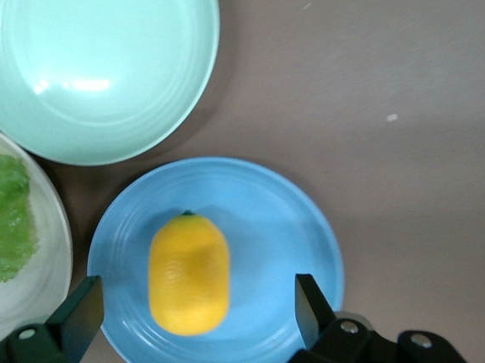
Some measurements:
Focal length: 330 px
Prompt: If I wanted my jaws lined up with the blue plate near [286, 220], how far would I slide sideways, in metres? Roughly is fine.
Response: Approximately 0.06 metres to the right.

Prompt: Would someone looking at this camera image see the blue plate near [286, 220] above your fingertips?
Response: Yes.

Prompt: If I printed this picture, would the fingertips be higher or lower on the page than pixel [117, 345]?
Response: The fingertips are higher in the picture.

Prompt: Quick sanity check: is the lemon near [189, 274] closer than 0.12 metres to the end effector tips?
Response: yes

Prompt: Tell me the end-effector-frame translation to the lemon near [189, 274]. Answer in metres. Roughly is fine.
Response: The gripper should go 0.01 metres to the left, 0.02 metres down and 0.05 metres forward.

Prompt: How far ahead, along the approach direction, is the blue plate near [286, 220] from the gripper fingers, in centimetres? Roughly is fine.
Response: That'd be 9 centimetres.

